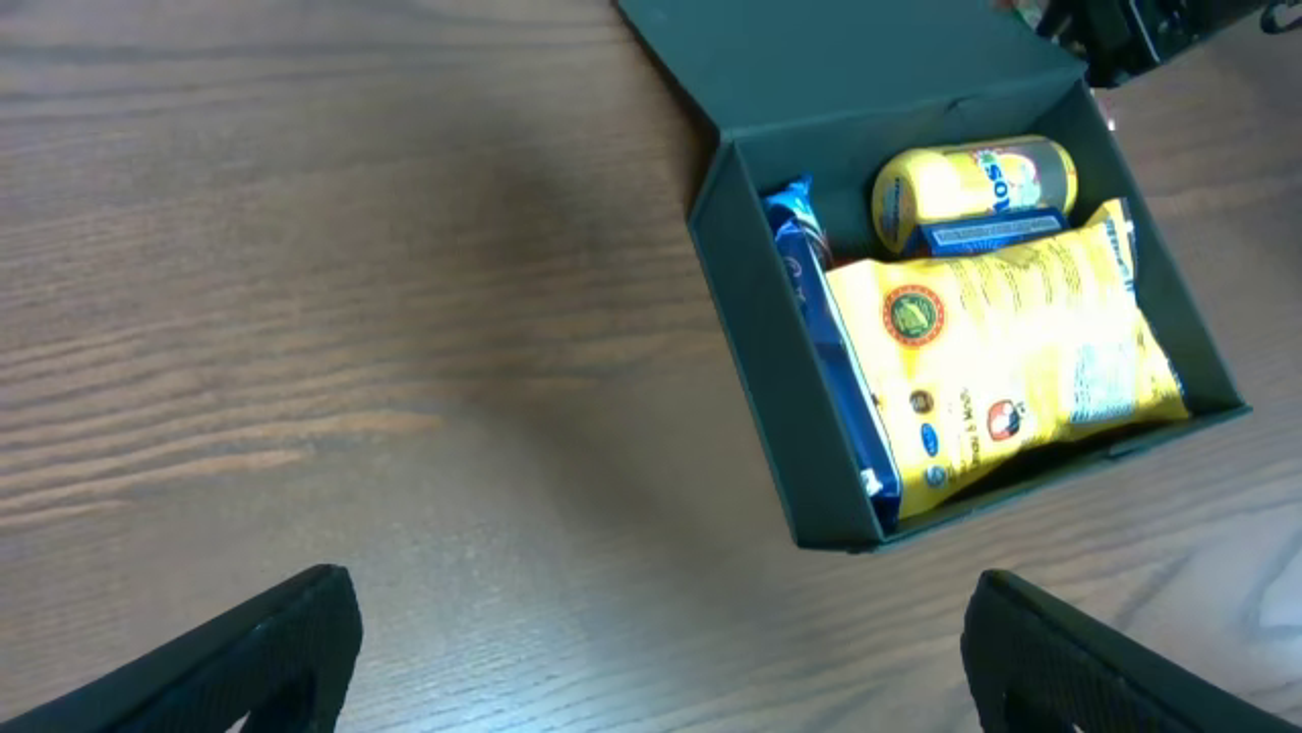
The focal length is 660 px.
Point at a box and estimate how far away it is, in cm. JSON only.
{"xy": [829, 82], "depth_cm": 31.7}
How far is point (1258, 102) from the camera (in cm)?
45.7
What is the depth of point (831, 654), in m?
0.318
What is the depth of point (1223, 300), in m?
0.410
